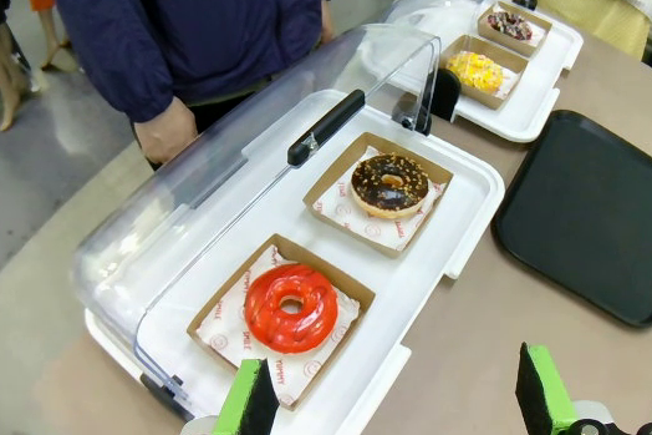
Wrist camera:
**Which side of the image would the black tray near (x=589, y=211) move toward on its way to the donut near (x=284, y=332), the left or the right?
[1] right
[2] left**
[2] left

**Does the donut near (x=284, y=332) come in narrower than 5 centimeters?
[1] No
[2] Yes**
[1] No

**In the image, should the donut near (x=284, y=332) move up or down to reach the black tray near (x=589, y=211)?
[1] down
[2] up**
[2] up

